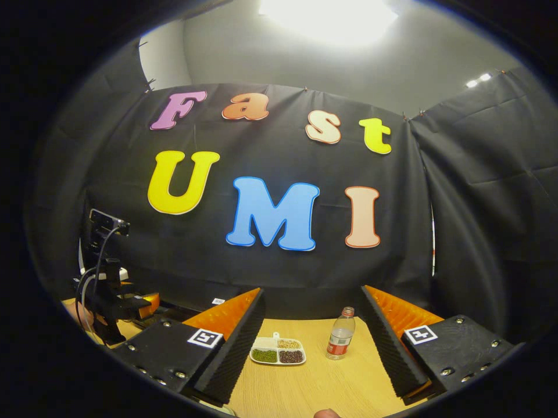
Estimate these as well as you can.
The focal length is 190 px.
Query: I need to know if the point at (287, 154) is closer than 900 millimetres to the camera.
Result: yes
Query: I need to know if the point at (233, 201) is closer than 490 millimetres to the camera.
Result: no
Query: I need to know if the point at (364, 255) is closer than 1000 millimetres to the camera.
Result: yes
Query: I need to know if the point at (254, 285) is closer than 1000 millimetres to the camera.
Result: yes
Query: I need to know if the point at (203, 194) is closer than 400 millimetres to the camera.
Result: no
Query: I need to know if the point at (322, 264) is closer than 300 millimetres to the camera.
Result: no
